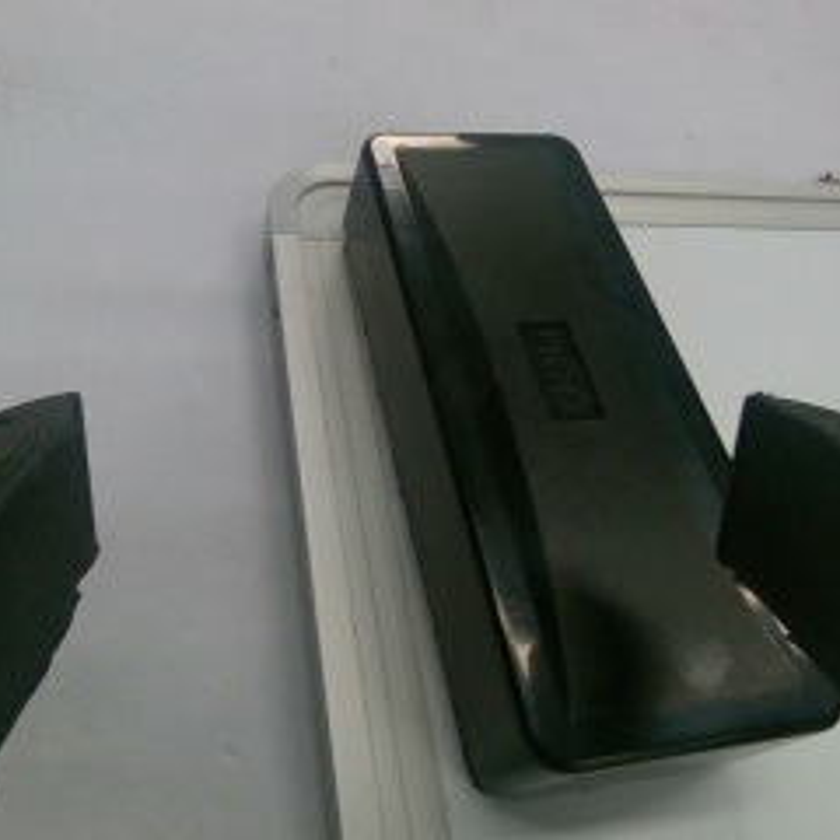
- the black whiteboard eraser seen at (624, 673) or the logo seen at (554, 355) farther away: The logo.
- width across the black whiteboard eraser seen at (624, 673): 5.3 cm.
- the logo seen at (554, 355) / the black whiteboard eraser seen at (624, 673) distance: 5.5 cm.
